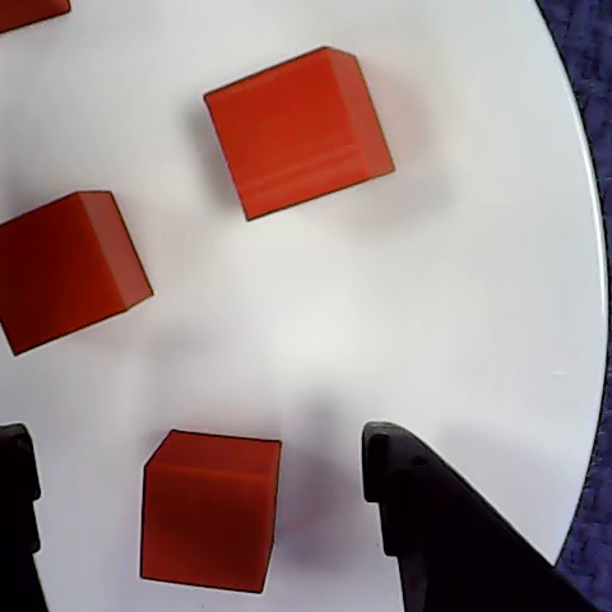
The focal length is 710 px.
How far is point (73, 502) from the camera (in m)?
0.135
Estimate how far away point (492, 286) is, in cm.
12.5
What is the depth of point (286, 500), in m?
0.132
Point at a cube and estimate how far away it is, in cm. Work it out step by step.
Pixel: (208, 511)
Endpoints: (142, 504), (275, 518)
Span in the image = sqrt((275 - 142)^2 + (518 - 504)^2) = 134 px
Actual span: about 2.3 cm
Distance from the camera = focal length * actual span / span in the image = 710 * 2.3 / 134 = 12.2 cm
